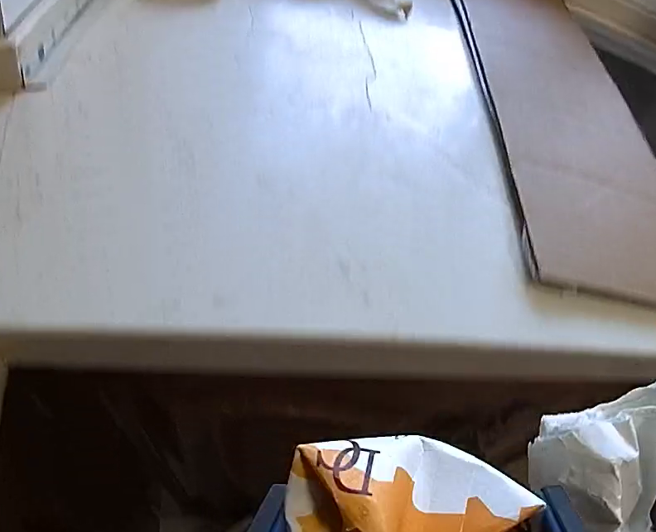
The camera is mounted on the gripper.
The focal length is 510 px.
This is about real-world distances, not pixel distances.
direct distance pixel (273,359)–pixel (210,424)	6.1 inches
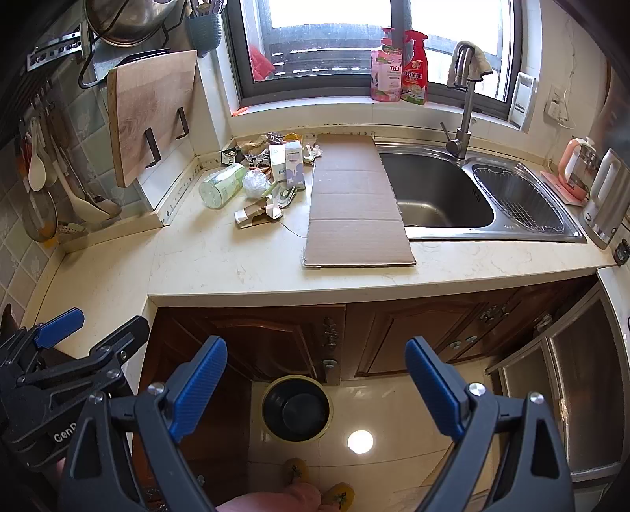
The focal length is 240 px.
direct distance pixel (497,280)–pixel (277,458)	37.7 inches
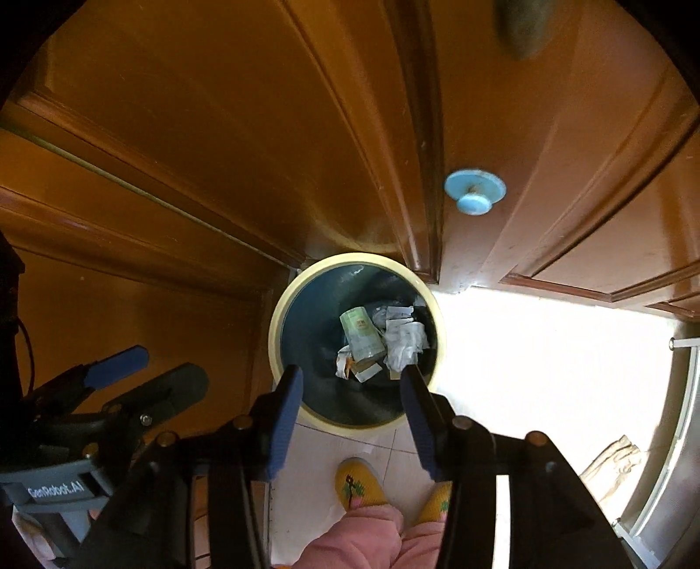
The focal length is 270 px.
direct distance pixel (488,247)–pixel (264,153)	8.0 inches
